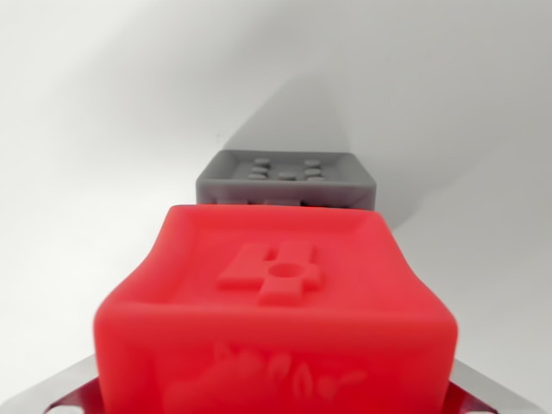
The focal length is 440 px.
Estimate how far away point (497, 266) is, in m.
0.195
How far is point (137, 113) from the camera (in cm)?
17.7
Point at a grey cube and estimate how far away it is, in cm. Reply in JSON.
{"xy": [238, 177], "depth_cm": 14.1}
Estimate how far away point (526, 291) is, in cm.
19.9
